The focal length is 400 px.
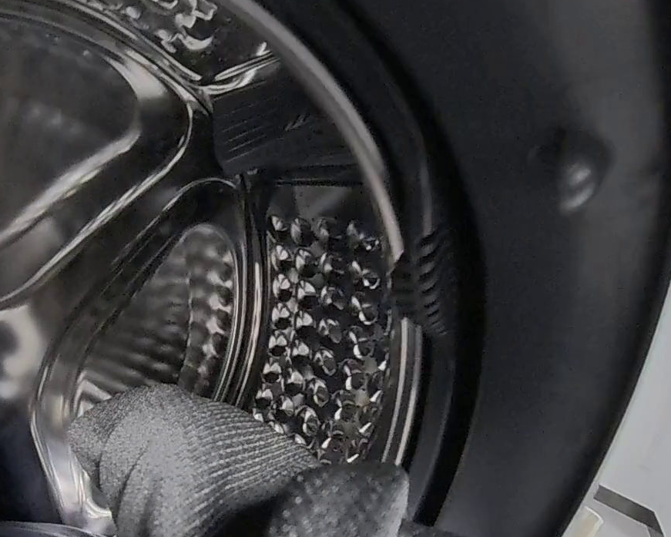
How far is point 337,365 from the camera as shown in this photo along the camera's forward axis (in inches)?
13.20

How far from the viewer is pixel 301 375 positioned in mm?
358

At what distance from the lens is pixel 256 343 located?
1.304 ft

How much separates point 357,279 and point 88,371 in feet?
0.74

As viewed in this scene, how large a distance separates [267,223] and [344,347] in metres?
0.13

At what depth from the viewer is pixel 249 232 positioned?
0.38 meters

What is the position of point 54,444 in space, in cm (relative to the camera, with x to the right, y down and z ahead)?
(-20.4, 13.0, 22.7)

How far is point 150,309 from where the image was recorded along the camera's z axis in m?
0.31

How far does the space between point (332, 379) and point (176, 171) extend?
0.22 metres

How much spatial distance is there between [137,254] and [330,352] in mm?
179

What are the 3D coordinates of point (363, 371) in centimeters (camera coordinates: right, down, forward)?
(2.4, 7.9, 31.5)

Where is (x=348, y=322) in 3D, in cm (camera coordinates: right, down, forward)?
(1.1, 4.3, 32.9)

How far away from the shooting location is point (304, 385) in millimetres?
353

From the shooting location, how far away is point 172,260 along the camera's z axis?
1.066ft

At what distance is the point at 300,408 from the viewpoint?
348mm

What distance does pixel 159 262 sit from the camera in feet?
1.02
